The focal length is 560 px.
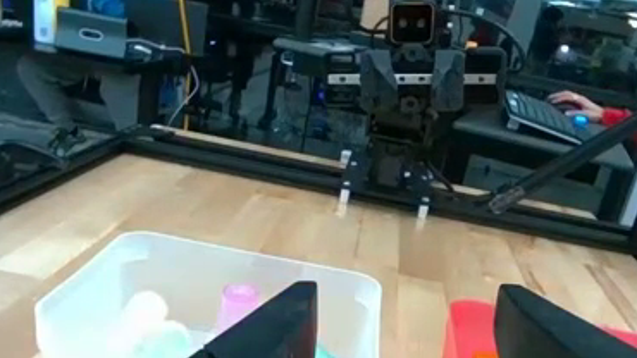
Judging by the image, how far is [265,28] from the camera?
2.982 meters

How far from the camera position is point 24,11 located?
1.905 m

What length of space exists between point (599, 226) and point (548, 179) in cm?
12.0

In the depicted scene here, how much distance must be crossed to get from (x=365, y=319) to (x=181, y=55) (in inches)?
72.37

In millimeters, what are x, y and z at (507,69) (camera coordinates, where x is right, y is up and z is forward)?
(195, 113, 569)

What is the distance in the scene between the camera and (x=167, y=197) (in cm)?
65.9

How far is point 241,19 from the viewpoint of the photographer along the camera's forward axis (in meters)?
2.991

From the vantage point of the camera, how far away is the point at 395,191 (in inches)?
30.35

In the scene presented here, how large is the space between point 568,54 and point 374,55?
2.959m

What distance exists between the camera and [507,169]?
1090 mm

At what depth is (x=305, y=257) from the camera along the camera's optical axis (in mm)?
561

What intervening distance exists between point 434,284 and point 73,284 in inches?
13.27

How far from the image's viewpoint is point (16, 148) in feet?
2.145

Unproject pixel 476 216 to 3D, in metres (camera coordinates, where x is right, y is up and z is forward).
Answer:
(0.220, -0.052, 0.761)

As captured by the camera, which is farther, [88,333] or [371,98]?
[371,98]

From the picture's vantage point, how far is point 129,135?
83.5 centimetres

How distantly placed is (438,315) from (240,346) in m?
0.442

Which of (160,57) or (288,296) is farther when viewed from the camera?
(160,57)

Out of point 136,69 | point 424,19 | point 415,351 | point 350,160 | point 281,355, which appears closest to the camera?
point 281,355

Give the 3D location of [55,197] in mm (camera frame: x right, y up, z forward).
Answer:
(-273, -20, 601)

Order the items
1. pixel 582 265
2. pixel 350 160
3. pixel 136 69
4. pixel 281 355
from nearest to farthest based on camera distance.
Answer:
pixel 281 355 < pixel 582 265 < pixel 350 160 < pixel 136 69

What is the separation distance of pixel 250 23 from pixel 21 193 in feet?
8.326
